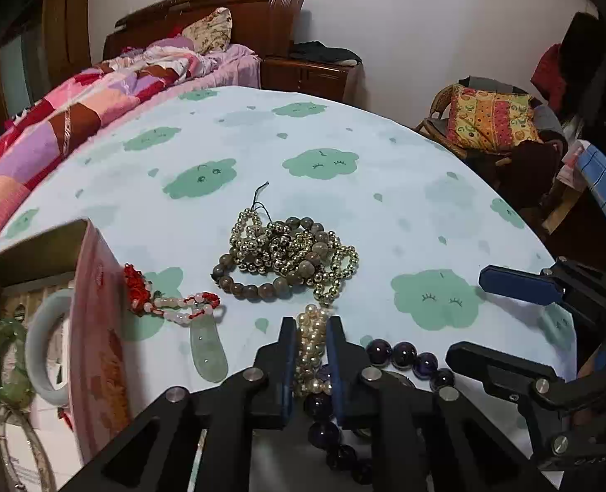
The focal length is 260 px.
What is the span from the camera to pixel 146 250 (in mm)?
150

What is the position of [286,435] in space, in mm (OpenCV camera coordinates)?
(-8, 85, 92)

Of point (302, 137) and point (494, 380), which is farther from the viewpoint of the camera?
point (302, 137)

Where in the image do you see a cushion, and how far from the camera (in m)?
(488, 118), 0.715 m

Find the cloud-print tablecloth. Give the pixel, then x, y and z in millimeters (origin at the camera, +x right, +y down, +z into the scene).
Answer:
[389, 189], at (73, -48, 205)

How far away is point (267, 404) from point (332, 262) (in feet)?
0.319

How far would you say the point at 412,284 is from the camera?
14.9cm

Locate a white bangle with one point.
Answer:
(41, 346)

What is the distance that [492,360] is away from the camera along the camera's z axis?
2.97 inches

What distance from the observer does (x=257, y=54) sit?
4.135 ft

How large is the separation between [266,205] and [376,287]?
95 millimetres

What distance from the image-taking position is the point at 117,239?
15.3 cm

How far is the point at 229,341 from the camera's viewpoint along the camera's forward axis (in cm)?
12.0

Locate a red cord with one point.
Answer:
(138, 291)

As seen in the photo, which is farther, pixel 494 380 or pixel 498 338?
pixel 498 338

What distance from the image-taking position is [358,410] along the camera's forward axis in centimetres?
6.2

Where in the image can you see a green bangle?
[4, 354]

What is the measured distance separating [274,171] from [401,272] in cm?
12.9

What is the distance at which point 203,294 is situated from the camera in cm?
12.6

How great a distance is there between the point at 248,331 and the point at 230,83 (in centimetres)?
134.5

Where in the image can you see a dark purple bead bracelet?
(405, 355)

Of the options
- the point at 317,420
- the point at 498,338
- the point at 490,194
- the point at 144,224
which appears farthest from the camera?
the point at 490,194

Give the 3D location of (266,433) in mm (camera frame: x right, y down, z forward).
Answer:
(-17, 84, 92)
